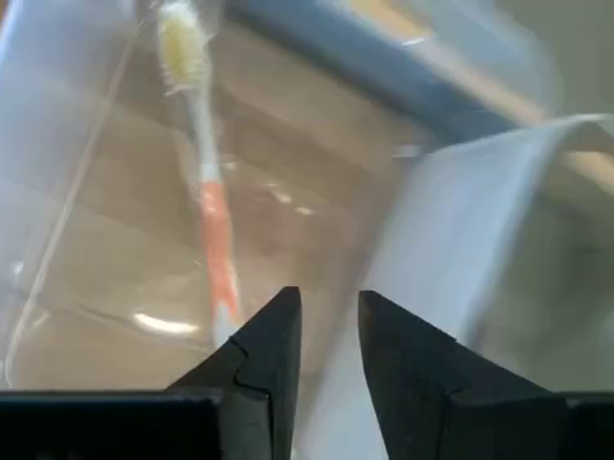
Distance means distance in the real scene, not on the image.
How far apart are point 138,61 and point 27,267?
0.094 m

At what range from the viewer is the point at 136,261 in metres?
0.174

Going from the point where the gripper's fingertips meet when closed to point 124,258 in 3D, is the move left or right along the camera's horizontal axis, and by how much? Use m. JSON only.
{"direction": "left", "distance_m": 0.084}

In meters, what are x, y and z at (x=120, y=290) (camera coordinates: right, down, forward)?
(-0.080, 0.026, 0.174)

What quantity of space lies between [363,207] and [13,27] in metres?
0.164

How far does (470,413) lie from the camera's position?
0.175 ft

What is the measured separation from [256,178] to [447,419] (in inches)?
5.88

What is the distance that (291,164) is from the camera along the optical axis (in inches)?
7.82

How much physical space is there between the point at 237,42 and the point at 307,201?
78mm

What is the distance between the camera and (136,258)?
174 millimetres

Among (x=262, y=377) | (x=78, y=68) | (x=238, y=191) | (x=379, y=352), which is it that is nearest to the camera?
(x=262, y=377)

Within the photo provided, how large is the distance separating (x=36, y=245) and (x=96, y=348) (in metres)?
0.050

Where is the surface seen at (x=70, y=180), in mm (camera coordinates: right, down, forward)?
(-95, -20, 162)

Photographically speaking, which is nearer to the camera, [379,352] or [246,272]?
[379,352]

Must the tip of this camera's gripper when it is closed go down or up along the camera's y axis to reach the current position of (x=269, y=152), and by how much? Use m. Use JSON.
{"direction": "up", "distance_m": 0.056}

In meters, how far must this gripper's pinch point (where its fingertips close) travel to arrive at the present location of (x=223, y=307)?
0.097

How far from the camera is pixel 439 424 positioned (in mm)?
62

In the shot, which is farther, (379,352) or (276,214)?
(276,214)

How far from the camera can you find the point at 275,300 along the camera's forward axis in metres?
0.098

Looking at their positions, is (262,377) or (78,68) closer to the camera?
(262,377)

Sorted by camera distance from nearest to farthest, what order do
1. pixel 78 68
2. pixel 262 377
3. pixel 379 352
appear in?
pixel 262 377, pixel 379 352, pixel 78 68

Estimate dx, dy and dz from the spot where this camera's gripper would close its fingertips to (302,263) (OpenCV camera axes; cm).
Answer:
(-0.9, -0.3, 9.7)

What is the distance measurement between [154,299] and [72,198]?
0.177 feet

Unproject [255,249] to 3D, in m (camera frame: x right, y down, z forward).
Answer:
(-0.025, 0.009, 0.198)

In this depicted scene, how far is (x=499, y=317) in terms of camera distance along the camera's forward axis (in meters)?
0.247

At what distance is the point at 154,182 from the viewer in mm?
174

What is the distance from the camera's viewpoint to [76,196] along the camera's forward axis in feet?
0.536
